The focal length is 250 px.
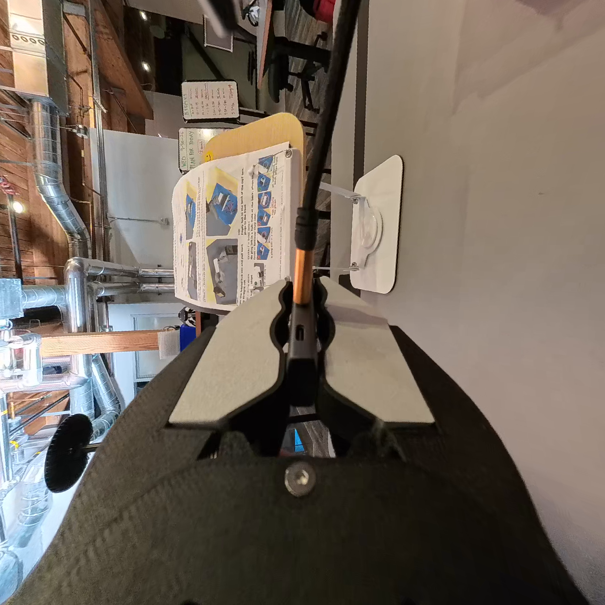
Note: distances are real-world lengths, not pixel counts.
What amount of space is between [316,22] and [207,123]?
2.526m

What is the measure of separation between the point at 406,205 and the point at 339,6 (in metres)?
0.635

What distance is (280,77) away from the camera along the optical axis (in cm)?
261.8

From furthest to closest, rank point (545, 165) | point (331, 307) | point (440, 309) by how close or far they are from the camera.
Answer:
point (440, 309) > point (545, 165) > point (331, 307)

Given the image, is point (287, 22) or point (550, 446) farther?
point (287, 22)

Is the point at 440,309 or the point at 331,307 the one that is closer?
the point at 331,307

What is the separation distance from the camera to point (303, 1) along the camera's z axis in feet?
6.811

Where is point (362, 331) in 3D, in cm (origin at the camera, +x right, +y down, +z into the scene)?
(2.2, 1.0, 9.1)

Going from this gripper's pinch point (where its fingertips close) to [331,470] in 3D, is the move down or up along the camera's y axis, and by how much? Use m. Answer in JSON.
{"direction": "down", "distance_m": 0.044}

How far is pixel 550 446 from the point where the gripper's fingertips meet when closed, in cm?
26.0

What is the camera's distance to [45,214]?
3.280 metres

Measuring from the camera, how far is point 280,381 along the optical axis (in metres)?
0.072

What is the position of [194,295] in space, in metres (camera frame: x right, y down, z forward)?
(-0.236, -0.015, 0.555)

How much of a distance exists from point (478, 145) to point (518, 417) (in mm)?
281

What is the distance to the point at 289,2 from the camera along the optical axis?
161.32 inches

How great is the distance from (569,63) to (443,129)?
0.421ft

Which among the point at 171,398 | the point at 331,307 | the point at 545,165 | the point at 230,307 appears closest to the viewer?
the point at 171,398

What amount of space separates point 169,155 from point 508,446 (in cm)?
530.0

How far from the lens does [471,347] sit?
28.7cm

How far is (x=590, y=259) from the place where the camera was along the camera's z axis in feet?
0.623

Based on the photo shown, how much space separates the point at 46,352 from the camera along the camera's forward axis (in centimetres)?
233.4

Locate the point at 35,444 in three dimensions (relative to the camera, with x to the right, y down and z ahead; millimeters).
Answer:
(-2883, 1529, 2740)

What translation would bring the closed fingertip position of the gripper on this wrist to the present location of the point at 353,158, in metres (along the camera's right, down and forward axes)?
(0.113, -0.309, 0.418)

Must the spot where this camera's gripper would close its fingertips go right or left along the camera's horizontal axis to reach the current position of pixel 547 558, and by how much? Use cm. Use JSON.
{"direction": "right", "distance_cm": 4.1}

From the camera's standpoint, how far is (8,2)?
91.20 inches

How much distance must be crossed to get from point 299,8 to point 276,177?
198.25 inches

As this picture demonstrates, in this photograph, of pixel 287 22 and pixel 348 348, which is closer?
pixel 348 348
